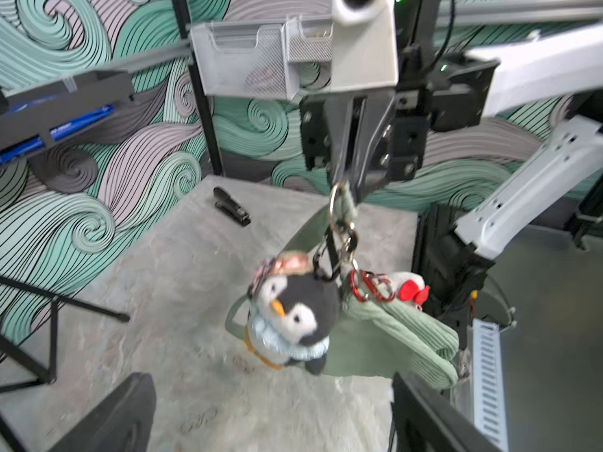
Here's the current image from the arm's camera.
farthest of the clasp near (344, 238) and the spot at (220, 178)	The spot at (220, 178).
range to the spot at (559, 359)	500 mm.
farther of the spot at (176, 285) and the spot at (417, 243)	The spot at (417, 243).
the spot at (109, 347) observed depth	490 mm.
